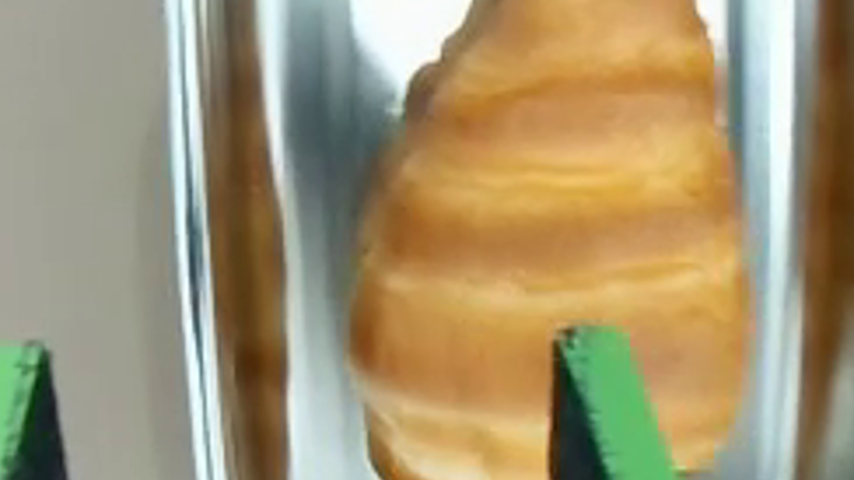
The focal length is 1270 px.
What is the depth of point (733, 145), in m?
0.235
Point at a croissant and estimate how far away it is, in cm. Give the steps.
Pixel: (554, 194)
Opposite edges: (350, 317), (746, 273)
Apparent size = √((746 − 350)² + (317 − 273)²) = 398 px
Physical size ≈ 6.8 cm
Depth = focal length × physical size ÷ apparent size = 1270 × 6.8 ÷ 398 = 21.7 cm
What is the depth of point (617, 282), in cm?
19.8
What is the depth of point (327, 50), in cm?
22.9
